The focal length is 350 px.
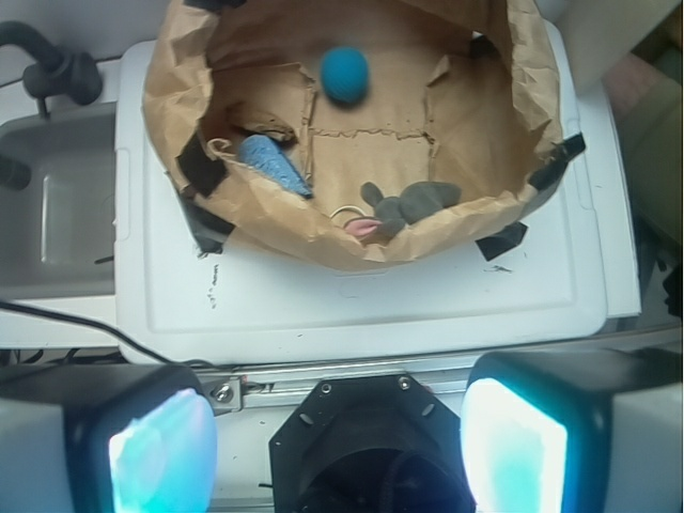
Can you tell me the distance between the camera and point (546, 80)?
19.1 centimetres

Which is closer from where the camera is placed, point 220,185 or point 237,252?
point 220,185

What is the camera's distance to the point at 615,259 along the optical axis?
0.948 ft

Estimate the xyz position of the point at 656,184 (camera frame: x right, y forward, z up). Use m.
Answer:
(0.299, 0.288, 0.070)

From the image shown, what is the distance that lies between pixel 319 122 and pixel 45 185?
0.923 ft

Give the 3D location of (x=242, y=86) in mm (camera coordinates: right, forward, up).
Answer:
(-71, 295, 149)

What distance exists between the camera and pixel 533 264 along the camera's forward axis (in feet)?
0.950

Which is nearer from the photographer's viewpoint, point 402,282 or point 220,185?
point 220,185

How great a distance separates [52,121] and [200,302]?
0.770 ft

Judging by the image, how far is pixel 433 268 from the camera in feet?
0.952

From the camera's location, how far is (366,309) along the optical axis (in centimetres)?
28.7

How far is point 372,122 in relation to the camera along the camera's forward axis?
0.297 m

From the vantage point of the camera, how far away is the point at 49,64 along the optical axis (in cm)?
27.0

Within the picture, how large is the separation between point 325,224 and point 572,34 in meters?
0.309

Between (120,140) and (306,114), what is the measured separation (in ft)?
0.548

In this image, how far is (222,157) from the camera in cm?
16.6

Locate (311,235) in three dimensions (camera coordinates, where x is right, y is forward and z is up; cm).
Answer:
(-0.6, 16.8, 1.2)

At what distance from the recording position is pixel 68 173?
0.332 meters

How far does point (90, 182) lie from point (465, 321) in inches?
14.46

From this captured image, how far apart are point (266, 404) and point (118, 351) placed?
0.444ft
